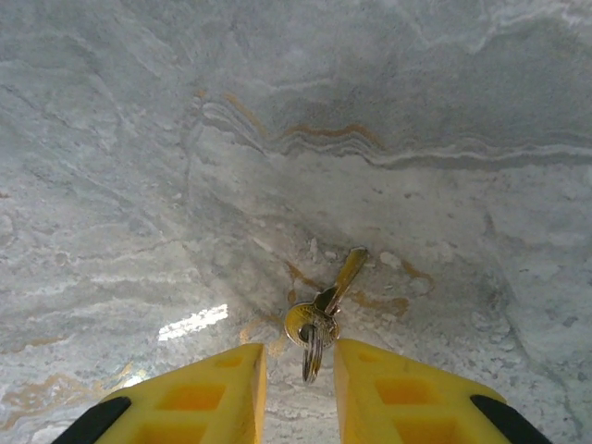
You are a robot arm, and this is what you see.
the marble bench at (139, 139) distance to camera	3.7 in
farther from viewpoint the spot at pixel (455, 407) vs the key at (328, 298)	The key at (328, 298)
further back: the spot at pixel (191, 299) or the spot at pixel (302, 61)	The spot at pixel (191, 299)
